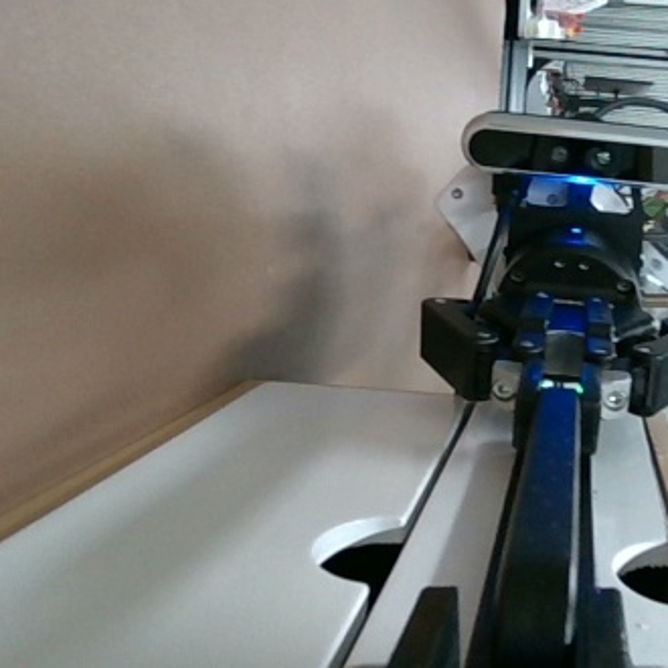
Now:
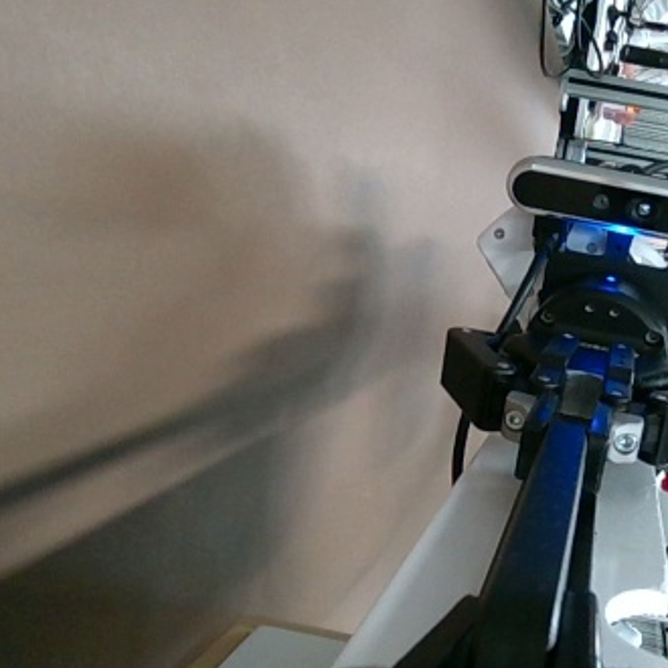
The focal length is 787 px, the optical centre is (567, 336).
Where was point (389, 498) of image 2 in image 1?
[378, 335]
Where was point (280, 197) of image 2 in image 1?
out of view
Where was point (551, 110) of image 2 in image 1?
out of view
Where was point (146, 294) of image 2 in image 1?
out of view
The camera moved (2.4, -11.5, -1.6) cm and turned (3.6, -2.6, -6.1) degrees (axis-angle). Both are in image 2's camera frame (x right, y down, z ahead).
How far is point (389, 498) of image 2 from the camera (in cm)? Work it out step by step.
Match in image 1: (378, 335)
Lens distortion: small
Corrected for the turn = (378, 335) rotated by (-3.6, 2.6, 6.1) degrees = (414, 366)
Disparity in y = 366 - 498 = -132 px
Pixels from centre = 366 - 336 = 30 px
Depth = (focal length · move down - pixels from centre · move ahead) / disparity = (787 · (-11.5) - 30 · (-1.6)) / (-132) = (-9050.5 - (-48)) / (-132) = -9002.5 / (-132) = 68.2 cm
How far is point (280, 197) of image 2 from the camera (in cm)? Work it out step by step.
Match in image 1: out of view, so can't triangulate
Depth ≈ 36.2 cm
